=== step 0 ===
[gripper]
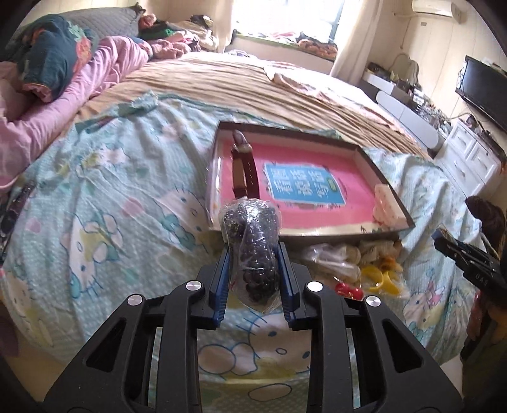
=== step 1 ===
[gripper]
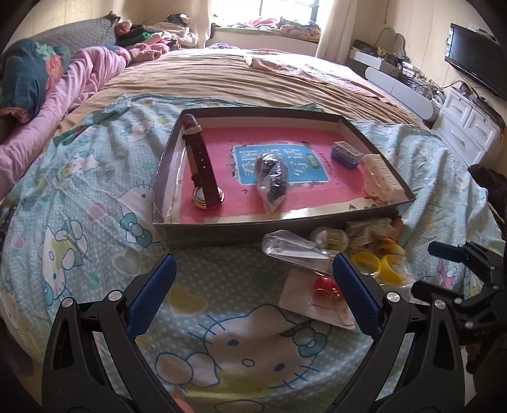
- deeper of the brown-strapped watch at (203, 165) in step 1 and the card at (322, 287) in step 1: The brown-strapped watch
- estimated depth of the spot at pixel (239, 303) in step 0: 0.158 m
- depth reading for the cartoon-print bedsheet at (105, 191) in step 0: 0.210 m
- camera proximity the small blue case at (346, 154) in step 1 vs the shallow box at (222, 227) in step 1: The shallow box
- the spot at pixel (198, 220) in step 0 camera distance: 0.216 m
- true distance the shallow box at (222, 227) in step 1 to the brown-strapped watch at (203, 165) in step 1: 0.064 m
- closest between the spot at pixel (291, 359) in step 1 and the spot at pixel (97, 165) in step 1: The spot at pixel (291, 359) in step 1
